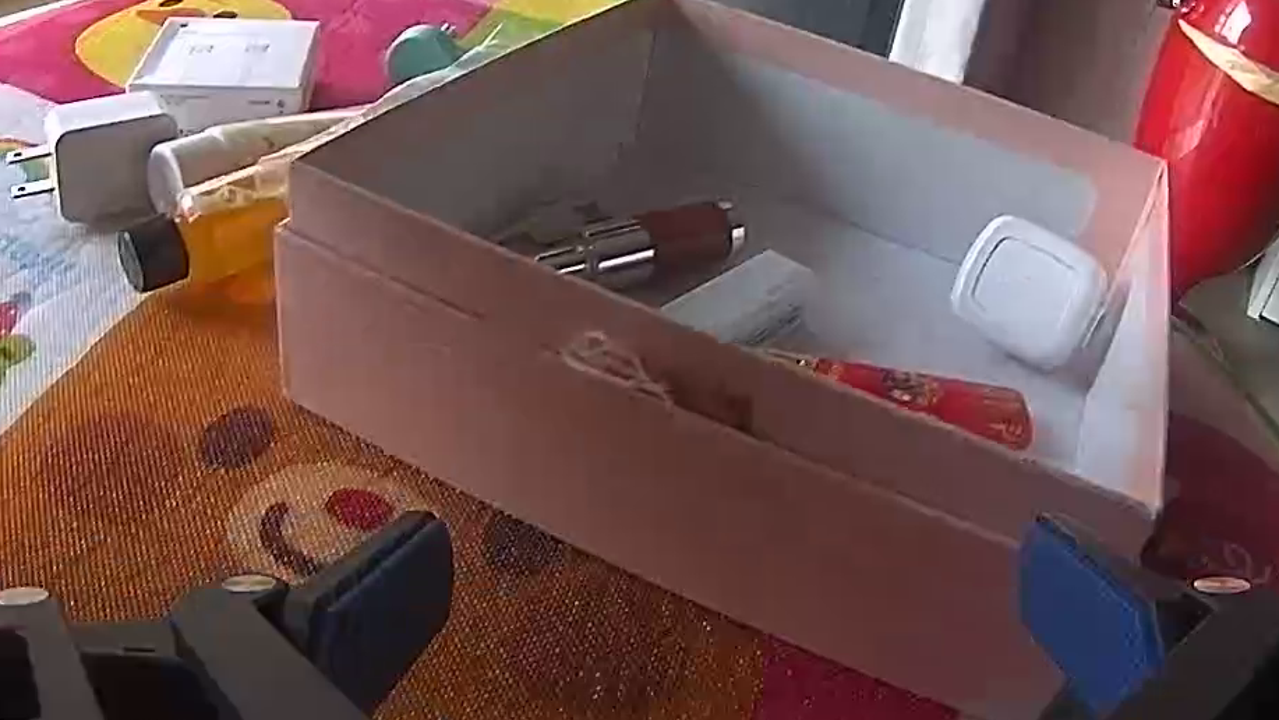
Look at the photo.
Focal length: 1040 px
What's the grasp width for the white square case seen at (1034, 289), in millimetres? 49 mm
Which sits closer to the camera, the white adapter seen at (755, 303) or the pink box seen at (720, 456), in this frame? the pink box
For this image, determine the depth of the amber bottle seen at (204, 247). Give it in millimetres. 265 mm
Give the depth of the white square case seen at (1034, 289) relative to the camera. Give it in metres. 0.312 m
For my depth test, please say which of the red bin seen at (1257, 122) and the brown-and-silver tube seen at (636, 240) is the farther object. the red bin
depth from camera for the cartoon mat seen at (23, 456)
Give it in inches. 8.1 in
